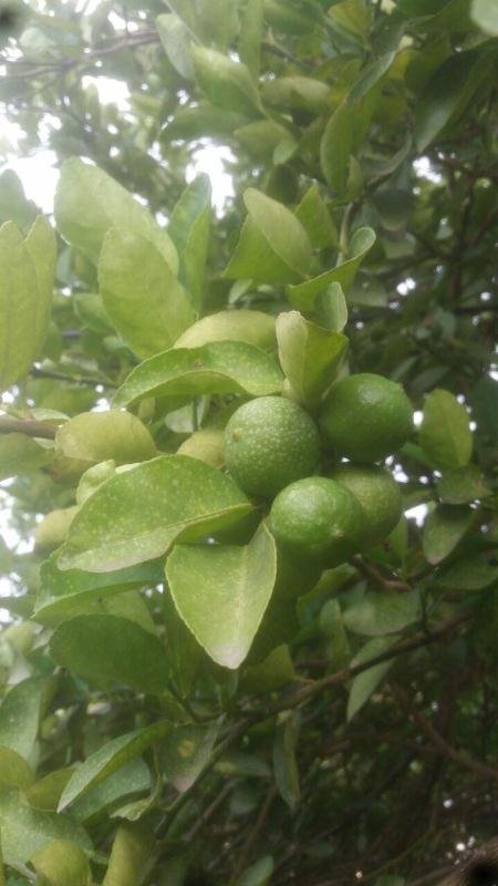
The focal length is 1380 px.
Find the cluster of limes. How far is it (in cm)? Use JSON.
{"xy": [296, 466], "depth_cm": 60.1}
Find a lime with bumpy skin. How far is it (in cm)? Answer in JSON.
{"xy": [270, 445], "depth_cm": 58.3}
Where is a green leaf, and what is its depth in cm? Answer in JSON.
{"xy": [154, 517], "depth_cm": 57.0}
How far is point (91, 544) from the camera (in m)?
0.561
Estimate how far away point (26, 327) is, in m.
0.640
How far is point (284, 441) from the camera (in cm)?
58.9
